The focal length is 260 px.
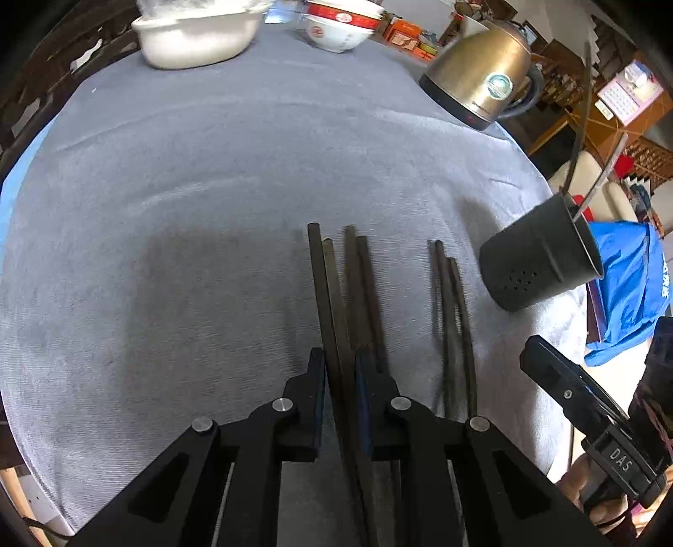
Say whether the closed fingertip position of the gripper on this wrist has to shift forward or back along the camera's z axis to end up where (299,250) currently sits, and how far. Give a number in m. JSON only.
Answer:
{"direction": "forward", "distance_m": 0.022}

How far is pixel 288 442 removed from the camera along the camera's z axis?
0.221 feet

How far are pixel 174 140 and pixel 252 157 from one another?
0.071 m

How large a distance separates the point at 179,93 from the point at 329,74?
0.188 m

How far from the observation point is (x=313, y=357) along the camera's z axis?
11.3cm

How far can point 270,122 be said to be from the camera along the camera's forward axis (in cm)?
18.3

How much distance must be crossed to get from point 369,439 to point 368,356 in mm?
47

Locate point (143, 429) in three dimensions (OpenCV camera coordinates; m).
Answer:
(-0.098, 0.071, 0.089)

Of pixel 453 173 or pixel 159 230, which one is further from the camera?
pixel 453 173

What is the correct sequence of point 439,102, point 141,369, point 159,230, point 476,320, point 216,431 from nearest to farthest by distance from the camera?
point 216,431
point 141,369
point 159,230
point 476,320
point 439,102

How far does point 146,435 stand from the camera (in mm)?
88

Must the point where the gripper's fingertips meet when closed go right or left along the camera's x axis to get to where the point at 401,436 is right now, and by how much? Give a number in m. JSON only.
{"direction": "right", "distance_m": 0.020}

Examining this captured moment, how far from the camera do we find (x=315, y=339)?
0.138 meters

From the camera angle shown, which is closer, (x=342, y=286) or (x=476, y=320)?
(x=342, y=286)

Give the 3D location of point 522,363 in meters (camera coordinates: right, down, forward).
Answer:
(0.107, 0.043, 0.115)

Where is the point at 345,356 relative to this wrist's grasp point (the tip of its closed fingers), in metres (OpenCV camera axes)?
(0.005, 0.001, 0.005)

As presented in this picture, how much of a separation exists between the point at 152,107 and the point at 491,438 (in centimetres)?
32.3

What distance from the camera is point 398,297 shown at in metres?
0.164

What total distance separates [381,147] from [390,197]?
6.3cm

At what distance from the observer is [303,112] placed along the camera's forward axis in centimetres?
20.1

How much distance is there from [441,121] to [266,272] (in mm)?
335

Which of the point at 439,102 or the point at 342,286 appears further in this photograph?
the point at 439,102

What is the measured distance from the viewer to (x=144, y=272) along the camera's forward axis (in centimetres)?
11.7

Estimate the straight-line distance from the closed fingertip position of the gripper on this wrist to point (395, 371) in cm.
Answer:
4.1

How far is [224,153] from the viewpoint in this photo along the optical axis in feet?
0.521

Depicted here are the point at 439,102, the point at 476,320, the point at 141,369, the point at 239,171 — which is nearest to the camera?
the point at 141,369

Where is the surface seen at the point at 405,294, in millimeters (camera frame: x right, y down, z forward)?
(46, 4, 167)
